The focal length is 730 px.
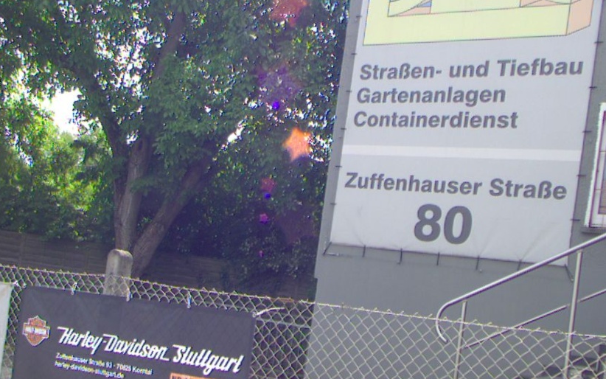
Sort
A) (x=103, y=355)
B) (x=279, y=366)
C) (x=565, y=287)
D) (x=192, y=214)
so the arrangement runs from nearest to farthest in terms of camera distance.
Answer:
(x=279, y=366)
(x=103, y=355)
(x=565, y=287)
(x=192, y=214)

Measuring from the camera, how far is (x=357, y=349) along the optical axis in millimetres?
9471

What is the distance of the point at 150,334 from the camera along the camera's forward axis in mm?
4574

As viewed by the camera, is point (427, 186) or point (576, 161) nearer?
point (576, 161)

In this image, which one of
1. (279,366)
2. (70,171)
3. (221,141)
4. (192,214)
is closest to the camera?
(279,366)

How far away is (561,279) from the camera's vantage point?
858 centimetres

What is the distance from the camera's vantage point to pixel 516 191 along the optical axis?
8.96m

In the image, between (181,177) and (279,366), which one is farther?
(181,177)

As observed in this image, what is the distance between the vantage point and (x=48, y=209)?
1723 cm

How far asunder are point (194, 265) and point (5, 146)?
341 inches

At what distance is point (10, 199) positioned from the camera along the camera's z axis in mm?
18087

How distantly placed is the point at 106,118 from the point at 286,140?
18.6ft

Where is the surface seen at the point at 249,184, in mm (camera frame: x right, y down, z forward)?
(-1327, -87, 17807)

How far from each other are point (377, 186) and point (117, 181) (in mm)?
8692

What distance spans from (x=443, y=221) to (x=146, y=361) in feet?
18.1

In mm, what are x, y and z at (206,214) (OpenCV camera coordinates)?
(-2558, 652, 19172)

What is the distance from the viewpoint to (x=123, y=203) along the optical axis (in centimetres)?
1645

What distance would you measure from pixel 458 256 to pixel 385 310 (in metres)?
1.12

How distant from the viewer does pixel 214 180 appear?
59.8ft

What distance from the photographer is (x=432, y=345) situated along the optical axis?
9044mm

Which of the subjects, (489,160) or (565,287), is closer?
(565,287)

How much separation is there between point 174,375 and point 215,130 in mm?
9252

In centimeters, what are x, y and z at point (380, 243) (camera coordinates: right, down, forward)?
(99, 69, 958)
